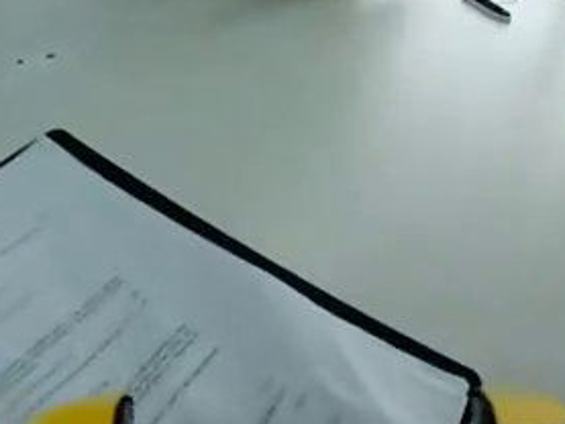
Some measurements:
**Estimate the real-world distance between the spot at x=453, y=215 and the spot at x=506, y=215.
A. 4.4 cm
B. 7.8 cm**
A.

**Can you tell how far the spot at x=492, y=194 is from the camera?
A. 28.5 cm
B. 42.6 cm
C. 19.1 cm
D. 12.8 cm**
A.

**In this picture, how far from the camera is the spot at x=527, y=129?
A. 60.5 cm
B. 100.4 cm
C. 36.4 cm
D. 21.9 cm**
C.

**Need to know if the spot at x=180, y=235 is further from the camera than the spot at x=453, y=215.
A. Yes
B. No**
B.

**Looking at this photo, what's the depth of the spot at x=78, y=141?
A. 52.7 cm
B. 27.6 cm**
B.

**Given the spot at x=506, y=215 and the spot at x=545, y=80, return the one closer to the camera.
A. the spot at x=545, y=80
B. the spot at x=506, y=215**
B.

